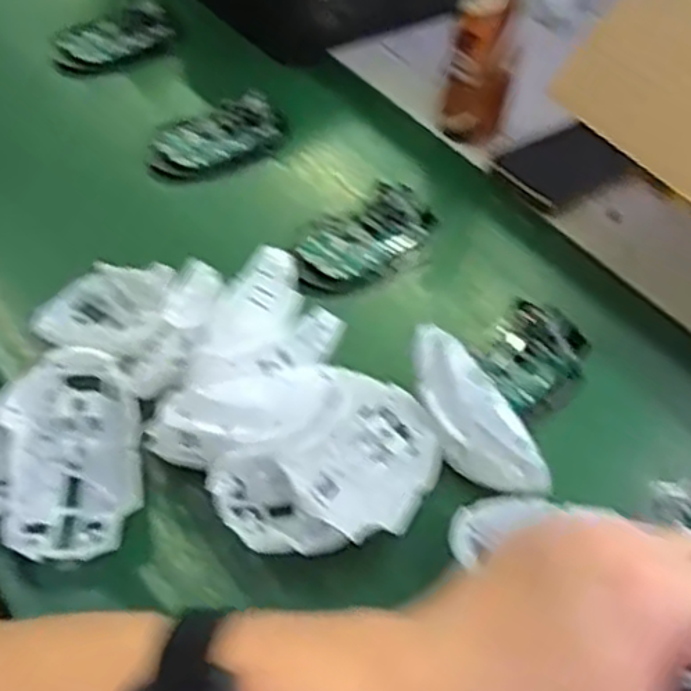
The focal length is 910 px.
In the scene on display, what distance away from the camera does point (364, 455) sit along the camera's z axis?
0.481m

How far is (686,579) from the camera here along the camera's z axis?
0.877ft

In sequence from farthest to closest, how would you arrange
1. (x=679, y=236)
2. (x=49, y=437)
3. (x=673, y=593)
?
(x=679, y=236), (x=49, y=437), (x=673, y=593)

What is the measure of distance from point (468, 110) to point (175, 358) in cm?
34.2

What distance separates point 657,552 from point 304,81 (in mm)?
686

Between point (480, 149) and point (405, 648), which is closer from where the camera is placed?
point (405, 648)

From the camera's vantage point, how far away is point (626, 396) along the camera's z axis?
0.745 metres

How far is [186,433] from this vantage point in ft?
1.549

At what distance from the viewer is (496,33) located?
0.674 meters

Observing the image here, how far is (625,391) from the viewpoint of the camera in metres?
0.747

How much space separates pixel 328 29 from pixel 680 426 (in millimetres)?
449

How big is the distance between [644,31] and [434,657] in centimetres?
33.2

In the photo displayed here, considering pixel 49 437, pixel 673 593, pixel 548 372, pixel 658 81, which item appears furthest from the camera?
pixel 548 372

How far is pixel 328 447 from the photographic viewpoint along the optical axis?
47.4cm

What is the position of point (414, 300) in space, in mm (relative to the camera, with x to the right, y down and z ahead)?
(46, -30, 605)

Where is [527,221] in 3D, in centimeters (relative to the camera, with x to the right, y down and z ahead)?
(14.8, -10.0, 73.2)

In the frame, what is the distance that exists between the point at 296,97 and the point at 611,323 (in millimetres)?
374

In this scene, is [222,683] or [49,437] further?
[49,437]

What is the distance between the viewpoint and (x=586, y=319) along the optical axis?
0.747m

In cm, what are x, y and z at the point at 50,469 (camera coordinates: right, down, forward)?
(-15.8, 6.7, 48.8)

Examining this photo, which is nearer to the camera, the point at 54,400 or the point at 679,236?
the point at 54,400

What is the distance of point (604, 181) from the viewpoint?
0.703 m

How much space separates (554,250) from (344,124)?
25.2 cm
